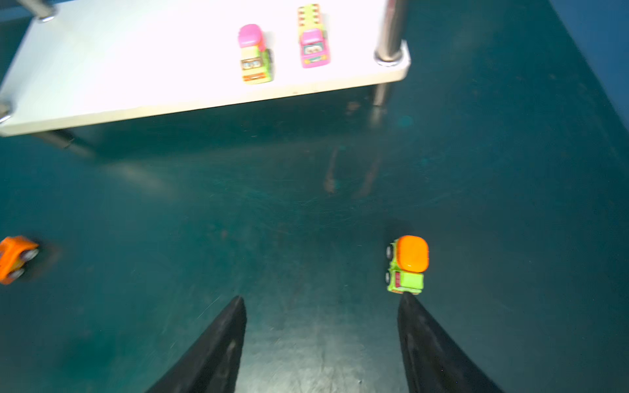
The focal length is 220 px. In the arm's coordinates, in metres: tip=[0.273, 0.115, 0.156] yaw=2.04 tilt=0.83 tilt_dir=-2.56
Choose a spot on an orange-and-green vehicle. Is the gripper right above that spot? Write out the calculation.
Orange-and-green vehicle: at (407, 251)
Where the gripper would land: (330, 284)
Gap right in the picture ≈ 0.072 m
Gap up in the picture ≈ 0.026 m
Picture right, in the arm's axes = (cos(yaw), sin(yaw)) = (cos(2.04), sin(2.04)) = (-0.452, 0.892)
Picture up, in the arm's axes = (-sin(yaw), cos(yaw)) = (-0.892, -0.452)
Move = gap right × picture right + gap up × picture up = 0.072 × (-0.452, 0.892) + 0.026 × (-0.892, -0.452) = (-0.056, 0.052) m
Goal = tip + move = (0.273, 0.115) + (-0.056, 0.052) = (0.217, 0.167) m
Distance to move = √((-0.056)² + 0.052²) = 0.076 m
Lined up (within 0.02 m)? 0.076 ≥ 0.02, so no
